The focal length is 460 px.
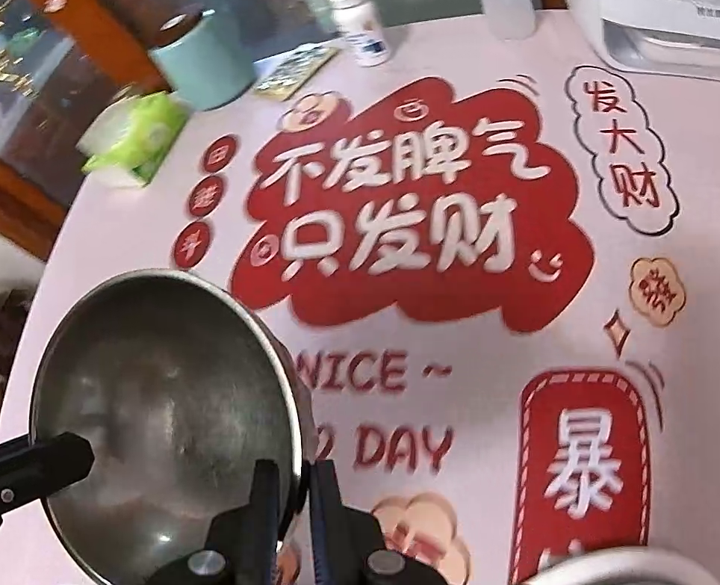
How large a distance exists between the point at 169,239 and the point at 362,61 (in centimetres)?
31.9

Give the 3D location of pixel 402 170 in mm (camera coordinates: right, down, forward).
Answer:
(42, -116, 426)

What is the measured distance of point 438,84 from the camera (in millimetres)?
469

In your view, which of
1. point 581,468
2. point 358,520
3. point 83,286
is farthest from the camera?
point 83,286

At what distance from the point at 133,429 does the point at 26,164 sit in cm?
116.6

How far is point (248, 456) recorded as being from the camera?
0.441 ft

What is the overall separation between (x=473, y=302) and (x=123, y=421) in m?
0.26

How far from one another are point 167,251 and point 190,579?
18.53 inches

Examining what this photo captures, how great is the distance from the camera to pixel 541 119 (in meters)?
0.40

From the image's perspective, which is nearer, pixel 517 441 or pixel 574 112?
pixel 517 441

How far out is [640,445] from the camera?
0.26 metres

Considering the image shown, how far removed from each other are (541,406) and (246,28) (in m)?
0.65

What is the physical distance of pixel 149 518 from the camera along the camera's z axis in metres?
0.14

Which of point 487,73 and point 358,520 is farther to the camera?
point 487,73

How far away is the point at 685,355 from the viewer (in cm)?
27.1

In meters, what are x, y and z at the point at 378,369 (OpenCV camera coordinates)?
(0.014, 0.058, 0.342)

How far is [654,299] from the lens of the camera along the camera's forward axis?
29.7 cm

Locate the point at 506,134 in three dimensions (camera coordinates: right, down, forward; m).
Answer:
(0.144, -0.153, 0.408)

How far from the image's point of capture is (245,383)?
0.14 m

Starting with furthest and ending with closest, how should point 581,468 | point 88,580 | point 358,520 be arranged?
1. point 88,580
2. point 581,468
3. point 358,520

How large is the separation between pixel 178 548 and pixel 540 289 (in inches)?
11.75

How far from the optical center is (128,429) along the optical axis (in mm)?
148

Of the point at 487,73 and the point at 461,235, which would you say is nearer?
the point at 461,235
